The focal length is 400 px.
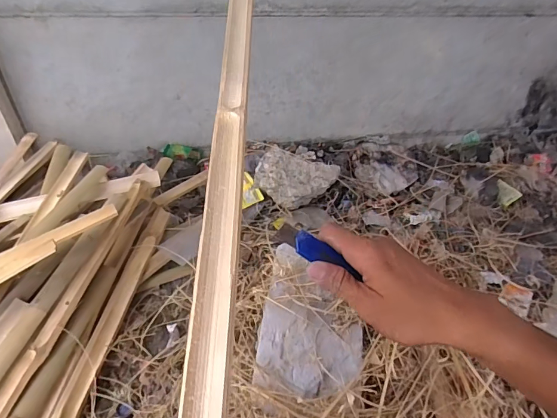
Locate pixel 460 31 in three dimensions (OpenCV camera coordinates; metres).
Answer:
(0.502, -0.488, 1.091)

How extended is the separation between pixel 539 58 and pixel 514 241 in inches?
22.76

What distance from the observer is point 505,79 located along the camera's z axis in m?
1.237

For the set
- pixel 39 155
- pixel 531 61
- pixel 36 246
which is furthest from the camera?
pixel 531 61

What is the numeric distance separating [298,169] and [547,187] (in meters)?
0.811

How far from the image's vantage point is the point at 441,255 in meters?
1.005

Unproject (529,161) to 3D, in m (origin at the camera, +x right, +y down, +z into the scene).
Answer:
(0.832, -0.157, 1.308)

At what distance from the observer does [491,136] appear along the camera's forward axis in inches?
53.09

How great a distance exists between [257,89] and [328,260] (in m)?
0.858

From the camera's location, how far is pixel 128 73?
1017 mm

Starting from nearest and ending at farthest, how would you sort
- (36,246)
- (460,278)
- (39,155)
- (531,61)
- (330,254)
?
(330,254), (36,246), (460,278), (39,155), (531,61)

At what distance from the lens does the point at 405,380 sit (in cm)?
73.2

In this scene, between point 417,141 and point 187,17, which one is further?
point 417,141

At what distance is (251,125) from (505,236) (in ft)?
2.553

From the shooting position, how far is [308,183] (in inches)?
43.07

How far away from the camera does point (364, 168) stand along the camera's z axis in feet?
3.888

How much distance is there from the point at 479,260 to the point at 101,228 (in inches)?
35.32

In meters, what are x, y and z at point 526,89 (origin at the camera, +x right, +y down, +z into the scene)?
(0.794, -0.383, 1.266)

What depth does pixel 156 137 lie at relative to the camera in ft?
3.778

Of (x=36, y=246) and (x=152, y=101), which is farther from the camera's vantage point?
(x=152, y=101)

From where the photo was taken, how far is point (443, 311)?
0.992ft

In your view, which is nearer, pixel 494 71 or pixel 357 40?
pixel 357 40

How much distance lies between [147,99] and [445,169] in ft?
3.078
